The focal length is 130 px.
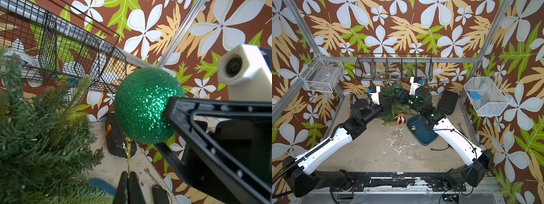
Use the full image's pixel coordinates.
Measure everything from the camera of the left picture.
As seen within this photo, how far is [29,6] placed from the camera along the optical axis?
28.7cm

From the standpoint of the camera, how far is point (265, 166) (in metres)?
0.081

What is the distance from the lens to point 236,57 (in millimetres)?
140

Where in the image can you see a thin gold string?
(128,152)

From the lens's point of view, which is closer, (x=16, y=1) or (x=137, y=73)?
(x=137, y=73)

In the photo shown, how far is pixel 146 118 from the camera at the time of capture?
86 mm

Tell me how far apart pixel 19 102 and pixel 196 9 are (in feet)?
2.677

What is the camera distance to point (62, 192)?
0.496 feet

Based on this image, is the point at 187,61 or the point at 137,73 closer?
the point at 137,73

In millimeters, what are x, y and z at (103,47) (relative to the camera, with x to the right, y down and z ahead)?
(-117, -181, 467)

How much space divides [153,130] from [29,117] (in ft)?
0.390

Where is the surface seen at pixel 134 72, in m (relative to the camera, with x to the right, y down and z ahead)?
(-0.001, -0.020, 0.097)

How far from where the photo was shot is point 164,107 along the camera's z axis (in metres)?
0.084

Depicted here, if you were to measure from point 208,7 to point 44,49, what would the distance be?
0.736m

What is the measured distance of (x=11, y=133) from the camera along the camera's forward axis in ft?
0.366

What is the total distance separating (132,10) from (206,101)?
509 mm

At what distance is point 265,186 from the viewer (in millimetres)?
70

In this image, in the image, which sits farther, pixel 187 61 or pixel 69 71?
pixel 187 61
